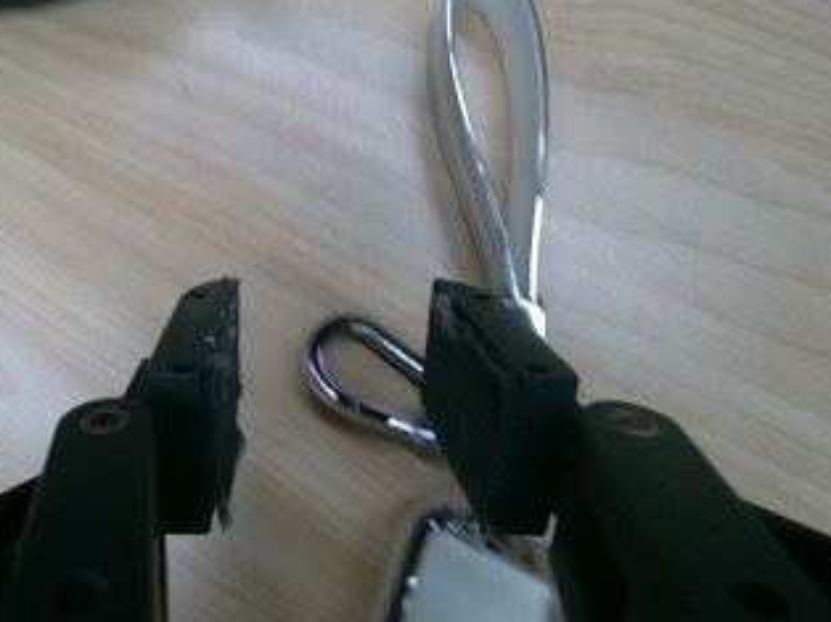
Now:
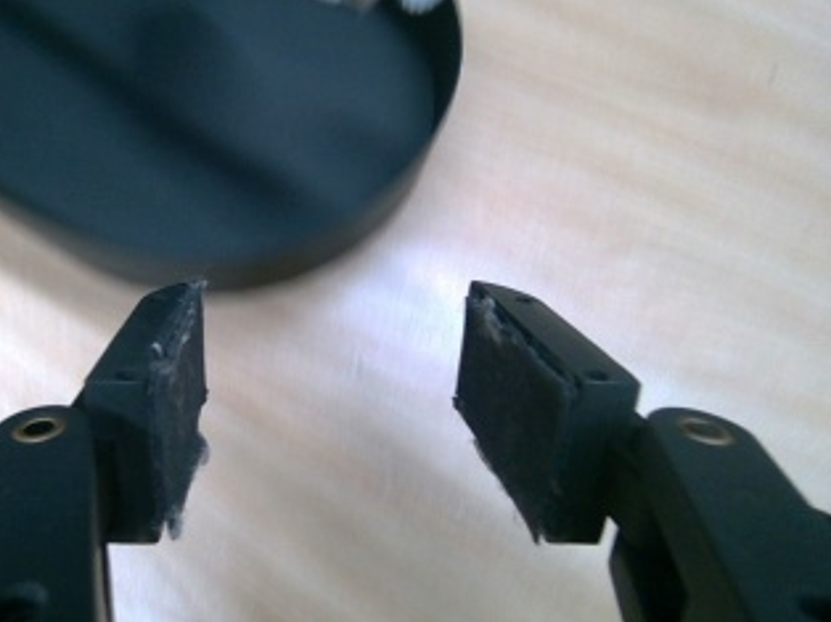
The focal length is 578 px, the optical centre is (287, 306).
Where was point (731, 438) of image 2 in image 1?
on the gripper
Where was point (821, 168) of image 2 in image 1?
out of view
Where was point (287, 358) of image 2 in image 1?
[94, 83]
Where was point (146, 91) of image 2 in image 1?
out of view
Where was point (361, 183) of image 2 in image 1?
out of view
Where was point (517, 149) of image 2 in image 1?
out of view
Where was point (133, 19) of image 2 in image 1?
out of view
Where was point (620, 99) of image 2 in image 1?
out of view
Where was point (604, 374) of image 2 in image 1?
on the gripper
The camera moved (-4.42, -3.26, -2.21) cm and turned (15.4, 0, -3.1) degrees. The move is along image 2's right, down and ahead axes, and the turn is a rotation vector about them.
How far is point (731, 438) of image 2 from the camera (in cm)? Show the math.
Same point in image 1: it moves with the camera, so can't triangulate
Depth ≈ 6.6 cm
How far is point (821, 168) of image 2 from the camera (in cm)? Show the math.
Same point in image 1: out of view, so can't triangulate
Depth ≈ 18.9 cm
